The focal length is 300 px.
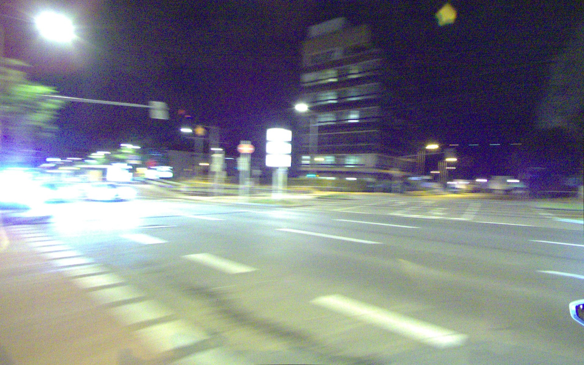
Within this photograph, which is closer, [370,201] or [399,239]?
[399,239]

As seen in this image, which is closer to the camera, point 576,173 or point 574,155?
point 574,155

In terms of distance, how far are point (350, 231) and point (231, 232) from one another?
3170mm

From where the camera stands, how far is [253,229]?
323 inches

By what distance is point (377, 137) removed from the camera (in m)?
49.7

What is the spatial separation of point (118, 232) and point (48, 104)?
23.1 m

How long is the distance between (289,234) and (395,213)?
6.76 metres

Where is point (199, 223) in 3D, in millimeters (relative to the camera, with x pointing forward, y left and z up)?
(9395, 2984, -1159)

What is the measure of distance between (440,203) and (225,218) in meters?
13.8

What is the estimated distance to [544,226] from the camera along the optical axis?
9372 mm

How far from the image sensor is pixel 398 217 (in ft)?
37.7

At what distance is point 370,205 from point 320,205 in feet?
10.2

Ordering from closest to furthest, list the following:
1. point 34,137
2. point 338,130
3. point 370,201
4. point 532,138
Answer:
point 370,201 → point 34,137 → point 532,138 → point 338,130

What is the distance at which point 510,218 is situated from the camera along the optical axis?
1115 cm

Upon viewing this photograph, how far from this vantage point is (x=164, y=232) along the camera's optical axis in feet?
25.3

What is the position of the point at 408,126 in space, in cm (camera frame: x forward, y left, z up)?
(6860, -2611, 1271)

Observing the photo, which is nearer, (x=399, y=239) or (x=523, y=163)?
(x=399, y=239)

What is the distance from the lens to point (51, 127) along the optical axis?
24252mm

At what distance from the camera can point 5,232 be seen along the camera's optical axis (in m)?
7.30

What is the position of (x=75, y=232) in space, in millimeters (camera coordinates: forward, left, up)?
(7541, 5499, -1147)

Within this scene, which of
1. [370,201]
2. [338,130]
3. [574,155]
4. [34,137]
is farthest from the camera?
[338,130]

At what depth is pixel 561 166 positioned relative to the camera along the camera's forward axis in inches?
1428

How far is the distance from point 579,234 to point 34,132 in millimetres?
32845
